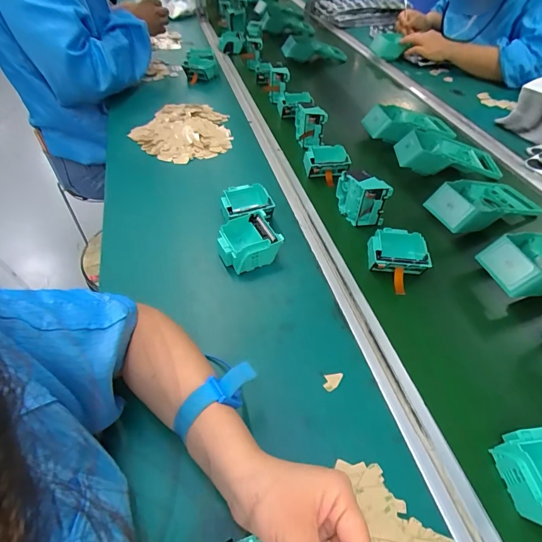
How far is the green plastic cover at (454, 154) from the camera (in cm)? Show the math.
Opposite edges: (394, 151), (492, 158)
Physical size ~ 18.4 cm
Apparent size = sqrt((492 - 394)**2 + (158 - 151)**2) = 98 px
Focal length ~ 350 px
Depth = focal length * physical size / apparent size = 350 * 18.4 / 98 = 65.7 cm
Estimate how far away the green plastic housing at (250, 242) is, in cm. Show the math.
Opposite edges: (220, 257), (282, 235)
Physical size ~ 9.4 cm
Apparent size = sqrt((282 - 220)**2 + (257 - 235)**2) = 66 px
Depth = focal length * physical size / apparent size = 350 * 9.4 / 66 = 49.8 cm
